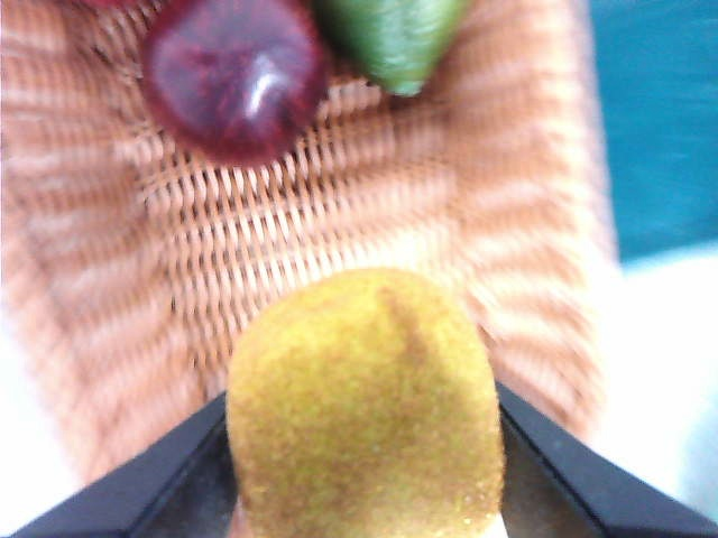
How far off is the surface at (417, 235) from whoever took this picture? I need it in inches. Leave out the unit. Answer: 9.2
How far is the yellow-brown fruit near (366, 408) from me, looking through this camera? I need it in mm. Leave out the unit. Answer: 83
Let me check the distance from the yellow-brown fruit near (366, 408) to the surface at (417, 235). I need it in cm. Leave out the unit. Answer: 15.6
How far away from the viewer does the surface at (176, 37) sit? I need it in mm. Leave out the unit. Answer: 161
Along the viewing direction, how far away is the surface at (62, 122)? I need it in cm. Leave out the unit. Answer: 19.1
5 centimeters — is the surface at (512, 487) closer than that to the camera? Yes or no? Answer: no
